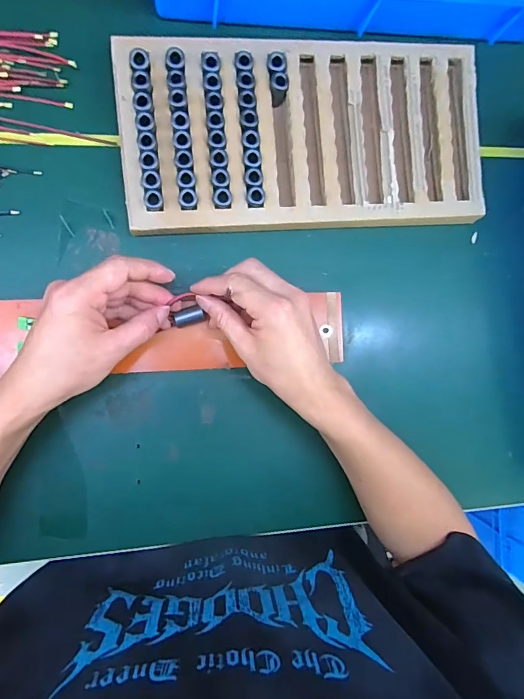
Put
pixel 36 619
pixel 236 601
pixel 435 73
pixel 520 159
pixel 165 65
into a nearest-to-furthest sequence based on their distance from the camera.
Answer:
pixel 236 601 → pixel 36 619 → pixel 165 65 → pixel 435 73 → pixel 520 159

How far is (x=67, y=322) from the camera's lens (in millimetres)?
304

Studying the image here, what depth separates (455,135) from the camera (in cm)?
44.1

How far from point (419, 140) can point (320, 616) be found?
0.438m

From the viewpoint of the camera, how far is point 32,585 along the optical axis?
372mm

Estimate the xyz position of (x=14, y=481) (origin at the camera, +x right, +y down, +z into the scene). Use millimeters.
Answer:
(-227, 121, 377)

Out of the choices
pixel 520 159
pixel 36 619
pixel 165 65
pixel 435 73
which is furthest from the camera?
pixel 520 159

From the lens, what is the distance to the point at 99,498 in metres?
0.395

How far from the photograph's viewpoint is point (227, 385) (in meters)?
0.410

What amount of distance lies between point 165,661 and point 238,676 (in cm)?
4.7

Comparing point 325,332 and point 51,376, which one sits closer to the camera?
point 51,376

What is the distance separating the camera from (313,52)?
0.406 meters

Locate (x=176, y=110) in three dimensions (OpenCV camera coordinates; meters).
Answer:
(-0.078, -0.218, 0.381)

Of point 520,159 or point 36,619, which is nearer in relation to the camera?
point 36,619

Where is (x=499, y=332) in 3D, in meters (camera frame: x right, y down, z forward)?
(0.264, -0.018, 0.466)

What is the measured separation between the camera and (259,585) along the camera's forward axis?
0.333 metres

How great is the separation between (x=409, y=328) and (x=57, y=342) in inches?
13.48

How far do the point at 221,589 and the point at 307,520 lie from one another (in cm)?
12.2

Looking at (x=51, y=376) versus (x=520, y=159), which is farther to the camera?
(x=520, y=159)

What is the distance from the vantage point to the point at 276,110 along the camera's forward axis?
0.412m

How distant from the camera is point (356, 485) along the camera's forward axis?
389 millimetres

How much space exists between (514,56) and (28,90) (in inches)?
21.18

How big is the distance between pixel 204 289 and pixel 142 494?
210 millimetres
